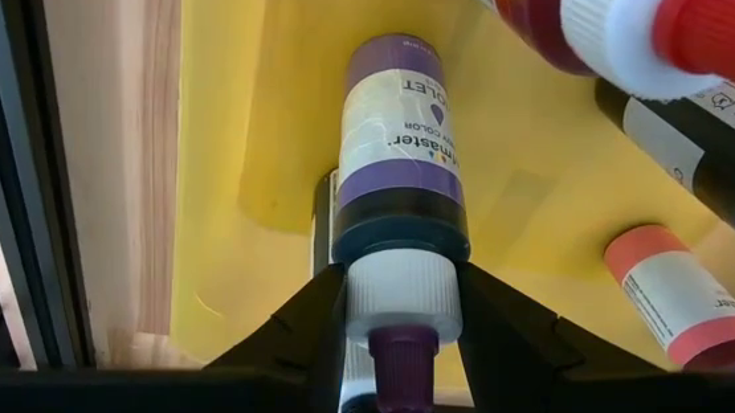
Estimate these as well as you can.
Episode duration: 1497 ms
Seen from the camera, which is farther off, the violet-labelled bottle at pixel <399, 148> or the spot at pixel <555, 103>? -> The spot at pixel <555, 103>
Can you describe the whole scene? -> Dark gripper fingers hold a bottle with a purple and white label, a white collar and a purple tip. Several other bottles lie around it on a yellow surface, including one with a pinkish-red label and one with a red tip. A wood-grain surface and a dark frame are visible on the left.
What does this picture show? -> A gripper is holding a small dye bottle with a violet label above a yellow surface where other bottles are lying.
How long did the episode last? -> The episode lasted 1497 ms.
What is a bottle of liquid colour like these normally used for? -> Adding colour to things.
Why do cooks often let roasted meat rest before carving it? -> Resting helps the meat keep its juices when it is cut.
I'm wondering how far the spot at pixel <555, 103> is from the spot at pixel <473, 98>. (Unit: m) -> About 0.034 metres
